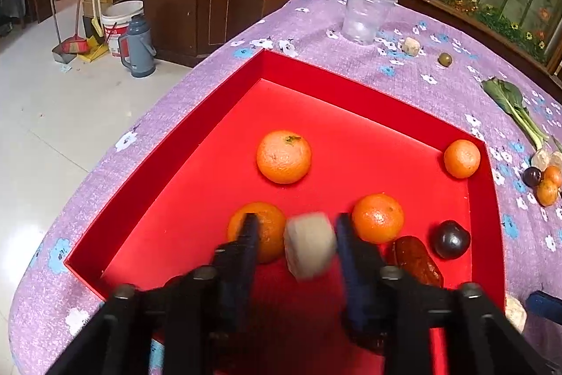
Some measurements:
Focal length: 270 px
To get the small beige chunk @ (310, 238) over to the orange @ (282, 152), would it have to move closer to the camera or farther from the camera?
Farther
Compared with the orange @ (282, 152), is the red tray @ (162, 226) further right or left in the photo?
Left
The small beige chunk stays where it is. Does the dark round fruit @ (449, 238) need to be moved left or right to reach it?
Left
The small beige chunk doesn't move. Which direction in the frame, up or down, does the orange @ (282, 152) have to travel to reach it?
Down
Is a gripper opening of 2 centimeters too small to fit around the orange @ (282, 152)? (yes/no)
Yes
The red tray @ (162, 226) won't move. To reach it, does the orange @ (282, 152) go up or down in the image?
Down
